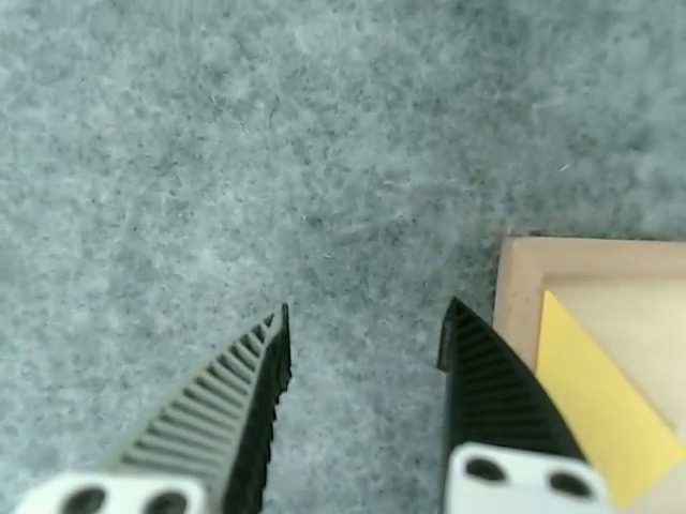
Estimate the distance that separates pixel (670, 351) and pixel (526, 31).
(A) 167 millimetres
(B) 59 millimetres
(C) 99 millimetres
C
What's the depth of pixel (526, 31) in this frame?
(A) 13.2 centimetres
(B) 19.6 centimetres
A
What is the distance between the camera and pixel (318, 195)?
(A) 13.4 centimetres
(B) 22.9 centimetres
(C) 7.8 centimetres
A
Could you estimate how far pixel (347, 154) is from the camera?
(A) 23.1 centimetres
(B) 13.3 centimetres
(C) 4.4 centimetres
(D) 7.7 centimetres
B
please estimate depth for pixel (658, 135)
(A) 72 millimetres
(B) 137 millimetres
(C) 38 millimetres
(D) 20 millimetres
B
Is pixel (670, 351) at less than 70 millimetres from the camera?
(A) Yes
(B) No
B
